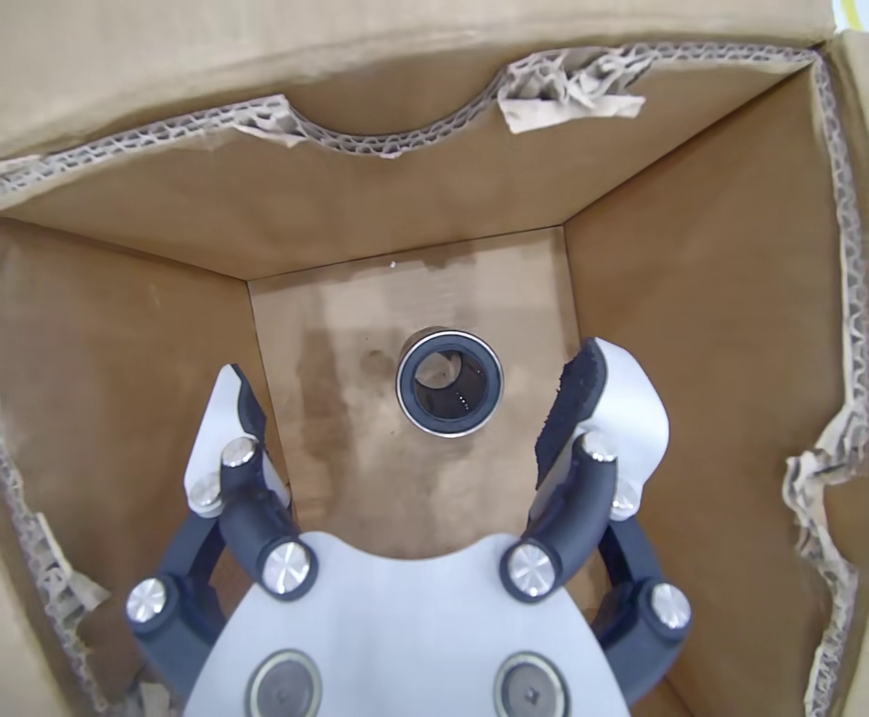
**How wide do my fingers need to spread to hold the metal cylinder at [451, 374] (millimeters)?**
~51 millimeters

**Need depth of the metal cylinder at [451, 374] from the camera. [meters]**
~0.218 meters

